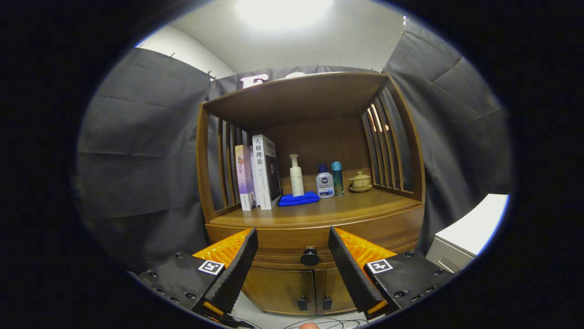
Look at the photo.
1. Can you tell me which is farther away, the spot at [198, 189] or the saucer at pixel [361, 190]?
The spot at [198, 189], it's more distant.
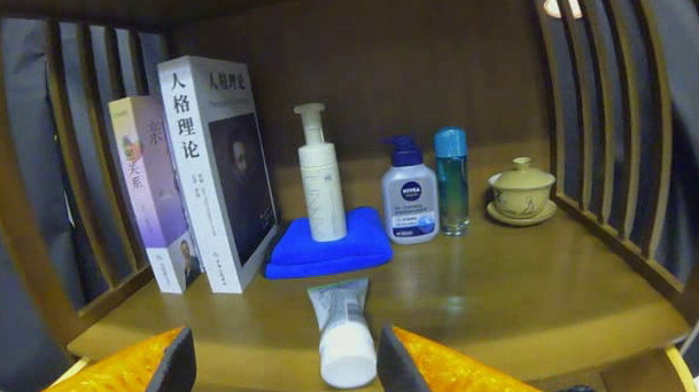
2. Can you tell me which is farther away, the white tube at pixel [344, 332] or the slim teal bottle at pixel [451, 178]?
The slim teal bottle, it's more distant.
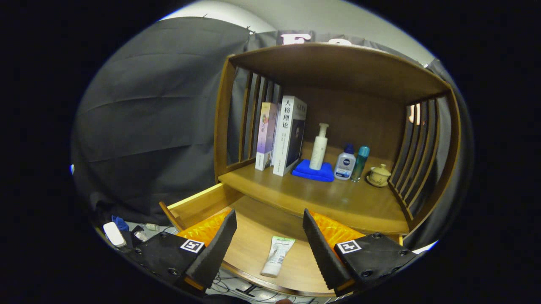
3. Can you tell me which is farther away, the white tube at pixel [276, 255] or the white pump bottle at pixel [319, 147]?
The white pump bottle, it's more distant.
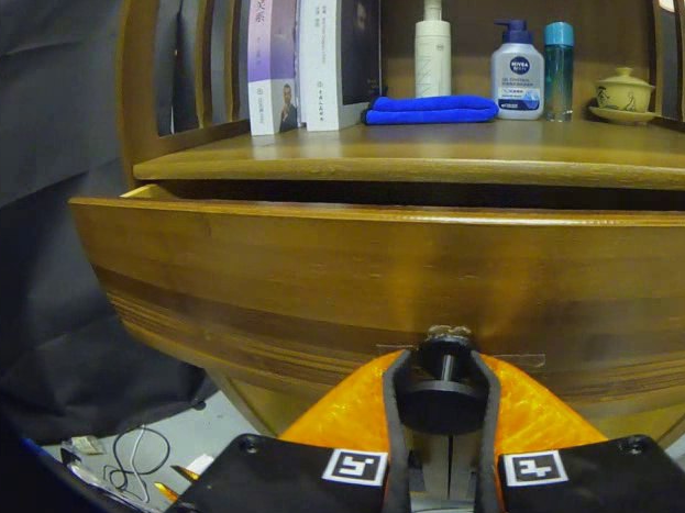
4. Can you tell me which is farther away, the knob at pixel [442, 404] or the spot at [585, 47]?
The spot at [585, 47], it's more distant.
